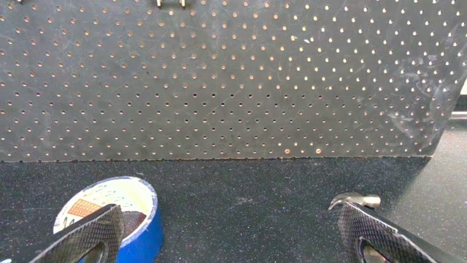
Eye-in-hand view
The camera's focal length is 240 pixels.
Which direction, left or right, do you sweep the tape at [127, 191] to get it farther from the gripper, as the camera sees it?
A) left B) right
Answer: A
If the gripper's lateral error is its position minus the tape at [127, 191]'s, with leftward positive in the camera view, is that error positive or negative?
A) positive B) negative
Answer: B
